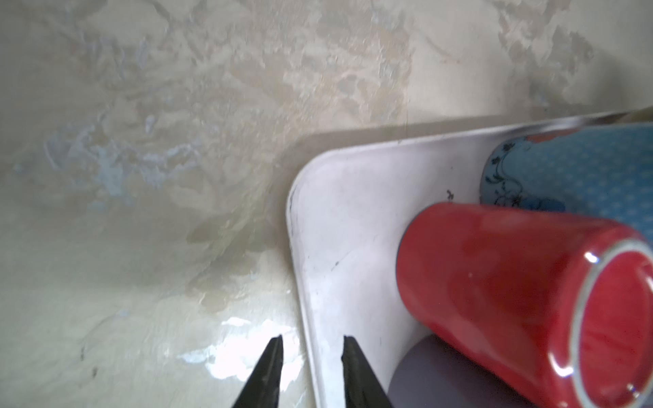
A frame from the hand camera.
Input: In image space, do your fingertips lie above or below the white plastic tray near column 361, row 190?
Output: below
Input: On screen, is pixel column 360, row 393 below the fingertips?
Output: yes
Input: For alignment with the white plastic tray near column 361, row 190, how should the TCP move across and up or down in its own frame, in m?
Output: 0.034 metres right, 0.023 metres up
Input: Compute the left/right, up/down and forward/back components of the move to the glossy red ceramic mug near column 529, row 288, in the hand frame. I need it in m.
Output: 0.089 metres right, 0.015 metres up, 0.005 metres forward
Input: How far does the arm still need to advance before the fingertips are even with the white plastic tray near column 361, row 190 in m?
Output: 0.076 metres
